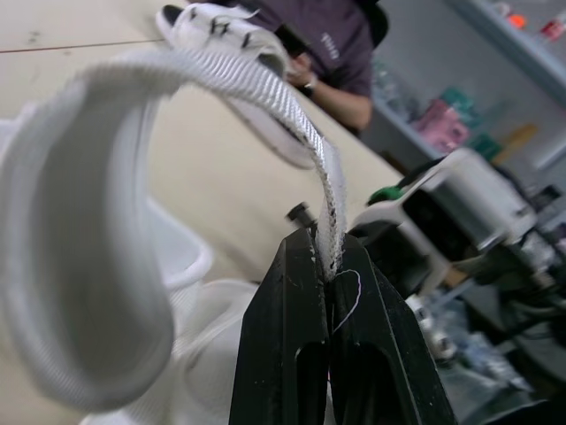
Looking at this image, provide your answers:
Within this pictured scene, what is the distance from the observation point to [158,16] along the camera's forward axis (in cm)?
36.9

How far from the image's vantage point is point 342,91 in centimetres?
101.5

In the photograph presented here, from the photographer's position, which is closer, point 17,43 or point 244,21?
point 17,43

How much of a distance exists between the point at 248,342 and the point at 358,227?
15.8 cm

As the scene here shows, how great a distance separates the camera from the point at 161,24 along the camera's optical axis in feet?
1.22

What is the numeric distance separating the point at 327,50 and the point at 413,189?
930 mm

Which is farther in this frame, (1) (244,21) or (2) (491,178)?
(1) (244,21)

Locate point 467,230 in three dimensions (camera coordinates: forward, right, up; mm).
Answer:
(149, 79, -8)

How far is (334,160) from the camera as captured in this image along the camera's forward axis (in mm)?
72

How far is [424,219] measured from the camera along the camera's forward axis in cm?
16.8

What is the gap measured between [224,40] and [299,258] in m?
0.35

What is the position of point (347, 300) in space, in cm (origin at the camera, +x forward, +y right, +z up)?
(6.5, 1.2, -1.6)

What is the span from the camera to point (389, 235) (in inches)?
7.33

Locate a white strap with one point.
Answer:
[80,222]

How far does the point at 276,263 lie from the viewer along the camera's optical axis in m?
0.07

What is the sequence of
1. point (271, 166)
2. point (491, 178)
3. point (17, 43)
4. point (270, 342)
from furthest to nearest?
point (271, 166), point (17, 43), point (491, 178), point (270, 342)

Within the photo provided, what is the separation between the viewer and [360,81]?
101.9cm

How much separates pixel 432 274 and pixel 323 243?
135 millimetres
